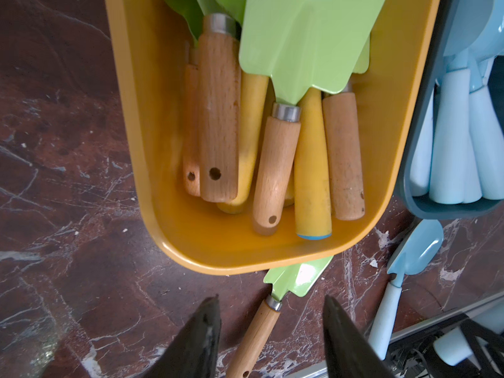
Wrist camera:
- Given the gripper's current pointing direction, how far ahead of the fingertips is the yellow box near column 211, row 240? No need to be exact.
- 5 cm
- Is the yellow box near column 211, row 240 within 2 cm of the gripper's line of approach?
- nope
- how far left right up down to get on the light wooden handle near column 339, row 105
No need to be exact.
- 5 cm to the right and 7 cm up
